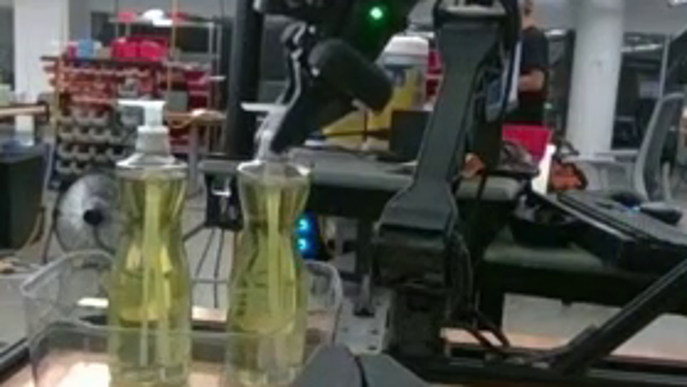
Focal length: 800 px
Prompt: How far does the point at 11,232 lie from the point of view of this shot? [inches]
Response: Somewhere near 146.7 in.

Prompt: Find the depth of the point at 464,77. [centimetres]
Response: I'd estimate 77.5 cm.

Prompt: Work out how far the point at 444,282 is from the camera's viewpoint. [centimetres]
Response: 75.8 cm from the camera.

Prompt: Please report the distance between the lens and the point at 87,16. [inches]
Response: 188.2 in.

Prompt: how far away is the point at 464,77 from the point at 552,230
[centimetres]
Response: Around 35.3 cm, point to point.

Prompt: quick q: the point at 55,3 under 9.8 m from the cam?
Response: Yep

